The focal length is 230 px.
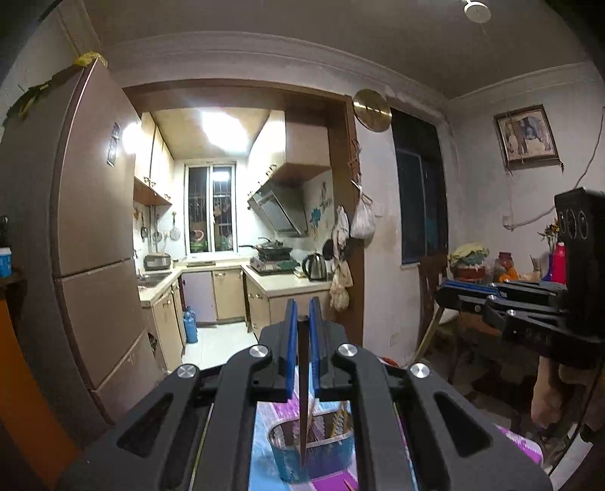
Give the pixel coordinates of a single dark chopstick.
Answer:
(303, 382)

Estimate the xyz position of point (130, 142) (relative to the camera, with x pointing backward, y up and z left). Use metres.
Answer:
(-0.747, 0.490, 0.785)

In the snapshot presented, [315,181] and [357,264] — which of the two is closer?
[357,264]

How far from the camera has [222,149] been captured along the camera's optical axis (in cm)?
280.3

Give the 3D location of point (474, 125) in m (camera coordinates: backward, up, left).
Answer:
(-1.575, 1.229, -1.693)

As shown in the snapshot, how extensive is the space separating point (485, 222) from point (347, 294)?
1.57 m

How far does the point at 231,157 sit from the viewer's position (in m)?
3.18

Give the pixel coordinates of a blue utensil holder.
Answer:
(314, 453)

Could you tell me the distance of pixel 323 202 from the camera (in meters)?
1.91

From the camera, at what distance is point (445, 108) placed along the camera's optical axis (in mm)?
1777

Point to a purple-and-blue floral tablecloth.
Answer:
(518, 442)

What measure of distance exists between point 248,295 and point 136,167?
5.769 feet

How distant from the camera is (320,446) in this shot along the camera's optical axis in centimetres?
27.0

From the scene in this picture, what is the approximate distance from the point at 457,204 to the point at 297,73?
1.90 metres

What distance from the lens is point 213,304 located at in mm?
2776

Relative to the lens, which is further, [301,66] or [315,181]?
[315,181]

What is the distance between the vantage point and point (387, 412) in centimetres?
4.8

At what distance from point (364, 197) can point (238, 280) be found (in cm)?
199.7

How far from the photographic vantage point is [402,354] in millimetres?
1714
